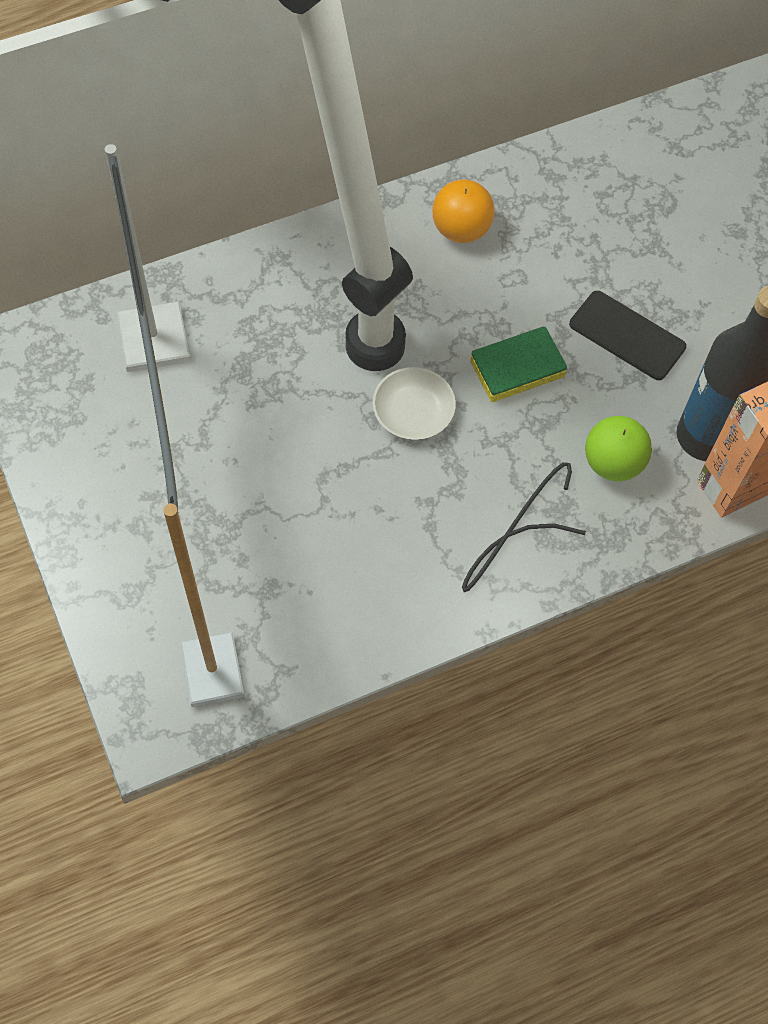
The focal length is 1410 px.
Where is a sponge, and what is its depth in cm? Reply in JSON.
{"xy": [518, 364], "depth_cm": 176.4}
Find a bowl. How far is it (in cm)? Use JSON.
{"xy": [414, 403], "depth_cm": 176.0}
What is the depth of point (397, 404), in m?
1.758
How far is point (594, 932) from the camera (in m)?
2.332
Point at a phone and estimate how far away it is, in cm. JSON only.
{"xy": [628, 335], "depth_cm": 180.5}
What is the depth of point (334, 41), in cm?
136.3
